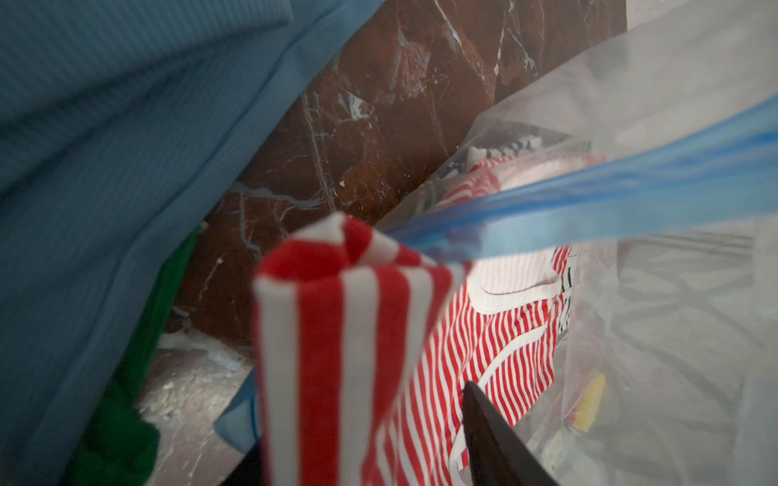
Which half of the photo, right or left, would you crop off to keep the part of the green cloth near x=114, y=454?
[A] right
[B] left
[A]

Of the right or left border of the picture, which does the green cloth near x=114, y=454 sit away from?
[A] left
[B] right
[B]

